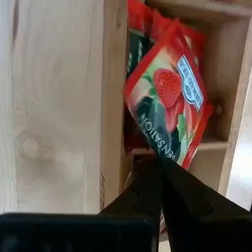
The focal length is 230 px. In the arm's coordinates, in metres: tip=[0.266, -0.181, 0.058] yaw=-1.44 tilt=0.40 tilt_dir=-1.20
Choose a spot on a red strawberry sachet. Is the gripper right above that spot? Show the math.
Red strawberry sachet: at (166, 105)
Spot straight below the gripper: (112, 133)
Offset right in the image ≈ 0.005 m
Offset up in the image ≈ 0.030 m
Image right, in the arm's axes = (cos(yaw), sin(yaw)) = (cos(-1.44), sin(-1.44)) = (0.130, -0.991)
Image up, in the arm's axes = (-sin(yaw), cos(yaw)) = (0.991, 0.130)
Move = offset right × image right + offset up × image up = 0.005 × (0.130, -0.991) + 0.030 × (0.991, 0.130) = (0.030, -0.001) m
Goal = tip + move = (0.266, -0.181) + (0.030, -0.001) = (0.296, -0.182) m
Length of the move = √(0.030² + (-0.001)²) = 0.030 m
Lined up (within 0.02 m)? 0.030 ≥ 0.02, so no
